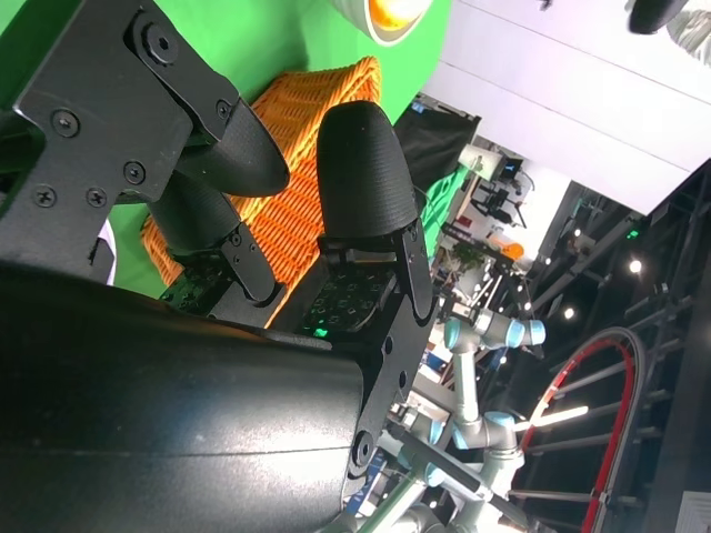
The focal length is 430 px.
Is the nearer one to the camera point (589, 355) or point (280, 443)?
point (280, 443)

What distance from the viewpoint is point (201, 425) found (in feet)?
0.175

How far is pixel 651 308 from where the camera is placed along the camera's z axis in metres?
4.153

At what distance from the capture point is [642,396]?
3426mm

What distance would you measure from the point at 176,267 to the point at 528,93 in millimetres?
2516

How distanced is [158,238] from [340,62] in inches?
12.06

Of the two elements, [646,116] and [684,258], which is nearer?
[646,116]

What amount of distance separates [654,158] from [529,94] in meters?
0.795

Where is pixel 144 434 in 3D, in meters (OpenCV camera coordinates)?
(-0.025, 0.019, 0.049)

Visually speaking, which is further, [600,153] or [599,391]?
[599,391]

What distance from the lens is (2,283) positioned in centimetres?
4.7

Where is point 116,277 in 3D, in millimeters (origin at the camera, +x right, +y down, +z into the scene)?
(-189, 9, 329)

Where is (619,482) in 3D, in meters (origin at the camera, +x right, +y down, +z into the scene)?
(1.880, 1.582, 3.106)

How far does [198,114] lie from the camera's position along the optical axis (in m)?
0.074

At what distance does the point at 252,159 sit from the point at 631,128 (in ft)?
9.072

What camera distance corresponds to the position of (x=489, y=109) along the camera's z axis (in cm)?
256.9

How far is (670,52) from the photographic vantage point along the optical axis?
76.11 inches

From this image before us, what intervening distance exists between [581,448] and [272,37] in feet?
15.706

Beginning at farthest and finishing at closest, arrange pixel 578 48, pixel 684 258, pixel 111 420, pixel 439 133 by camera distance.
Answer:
1. pixel 684 258
2. pixel 578 48
3. pixel 439 133
4. pixel 111 420

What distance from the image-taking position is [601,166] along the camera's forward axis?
2570 mm

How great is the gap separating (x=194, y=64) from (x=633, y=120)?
108.21 inches

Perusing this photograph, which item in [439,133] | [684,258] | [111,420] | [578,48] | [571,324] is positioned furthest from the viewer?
[571,324]

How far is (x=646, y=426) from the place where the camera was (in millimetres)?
3321
